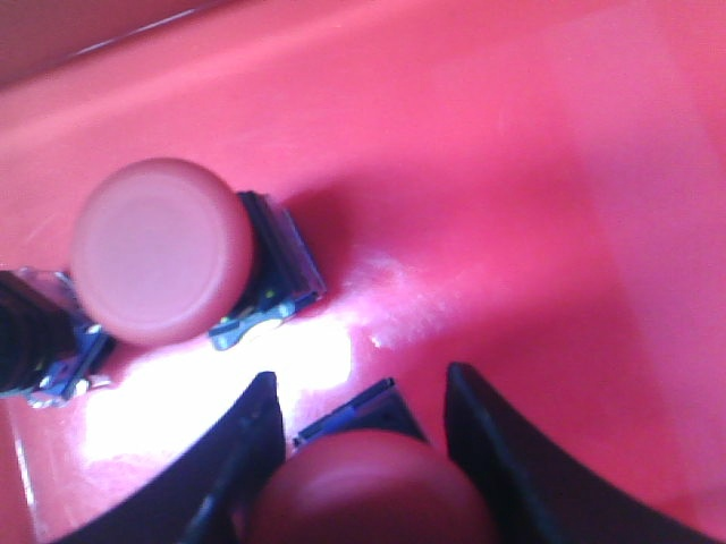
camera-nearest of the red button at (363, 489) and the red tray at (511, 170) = red button
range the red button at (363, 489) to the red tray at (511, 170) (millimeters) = 123
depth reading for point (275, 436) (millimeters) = 98
